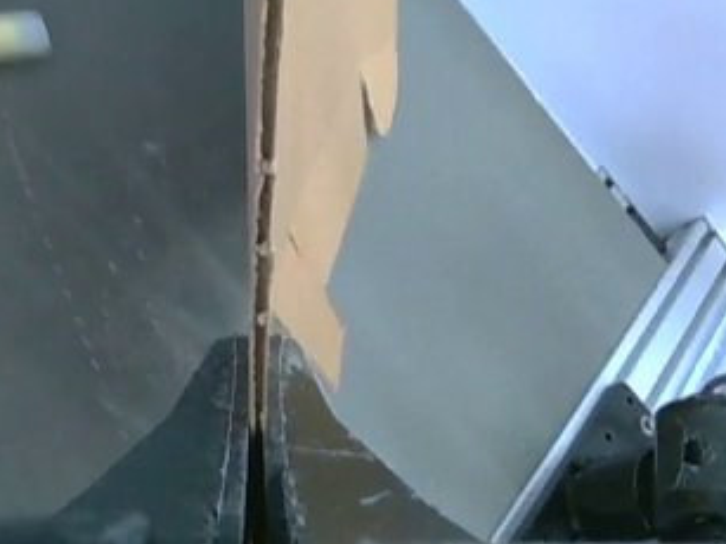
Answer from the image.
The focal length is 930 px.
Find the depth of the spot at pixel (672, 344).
72.9 centimeters
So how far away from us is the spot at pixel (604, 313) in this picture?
71.5 centimeters
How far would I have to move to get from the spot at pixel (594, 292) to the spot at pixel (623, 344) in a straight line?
4.3 centimeters
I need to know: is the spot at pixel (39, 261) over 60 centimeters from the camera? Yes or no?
no
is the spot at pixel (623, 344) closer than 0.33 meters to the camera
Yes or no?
no
